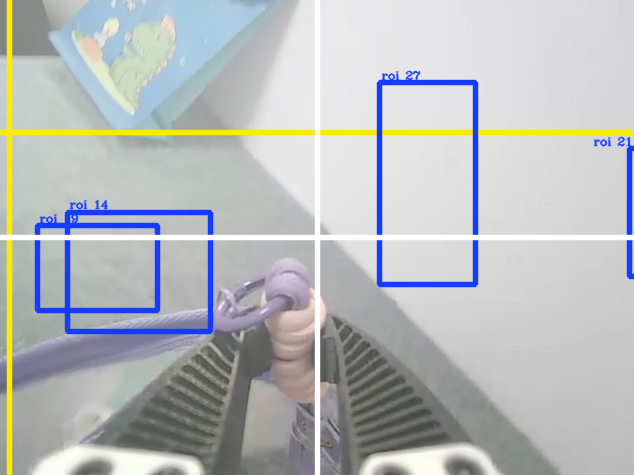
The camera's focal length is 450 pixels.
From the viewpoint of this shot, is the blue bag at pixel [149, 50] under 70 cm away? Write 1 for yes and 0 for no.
1
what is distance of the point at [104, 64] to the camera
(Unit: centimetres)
52.4 cm.
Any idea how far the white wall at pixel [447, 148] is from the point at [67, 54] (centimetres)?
Around 46.1 cm, point to point.
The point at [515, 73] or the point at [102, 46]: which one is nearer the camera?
That would be the point at [515, 73].
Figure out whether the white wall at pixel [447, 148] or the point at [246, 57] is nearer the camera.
The white wall at pixel [447, 148].
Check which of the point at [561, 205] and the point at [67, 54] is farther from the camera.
The point at [67, 54] is further.
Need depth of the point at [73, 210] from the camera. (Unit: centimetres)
Roughly 42.4 cm from the viewpoint.
